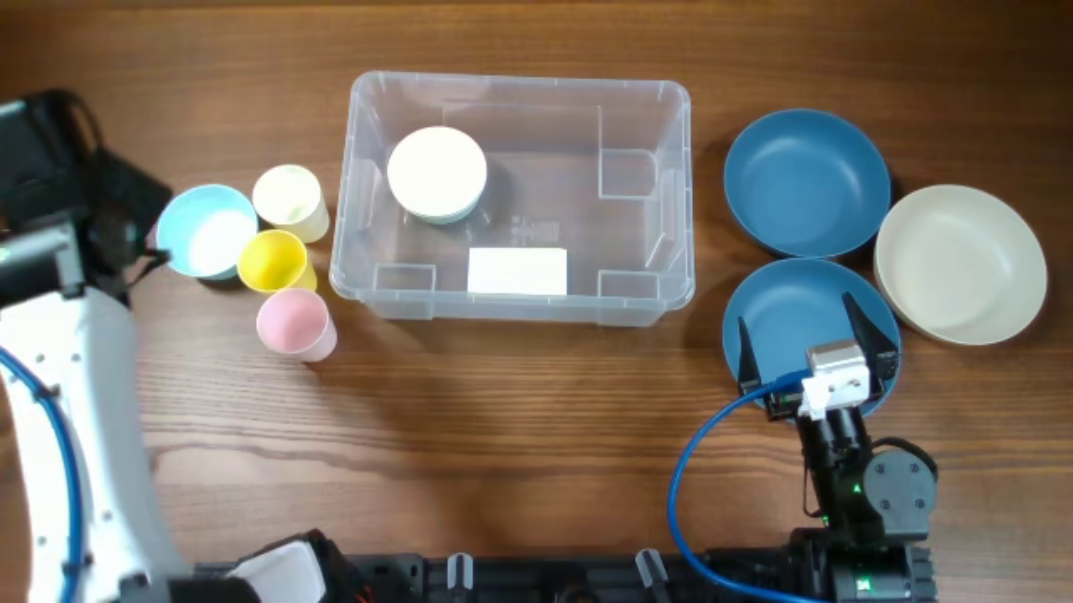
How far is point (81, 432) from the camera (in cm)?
41.2
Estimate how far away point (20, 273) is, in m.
0.440
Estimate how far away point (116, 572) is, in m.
0.387
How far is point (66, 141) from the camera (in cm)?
50.8
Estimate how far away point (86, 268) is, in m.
0.449
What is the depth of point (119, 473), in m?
0.415
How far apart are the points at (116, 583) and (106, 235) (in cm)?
21.1
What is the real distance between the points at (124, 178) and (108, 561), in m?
0.342
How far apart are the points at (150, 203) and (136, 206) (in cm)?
1.0
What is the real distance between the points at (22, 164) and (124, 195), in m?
0.135
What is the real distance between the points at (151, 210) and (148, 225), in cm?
1.3
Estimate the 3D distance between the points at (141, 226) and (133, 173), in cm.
4.3
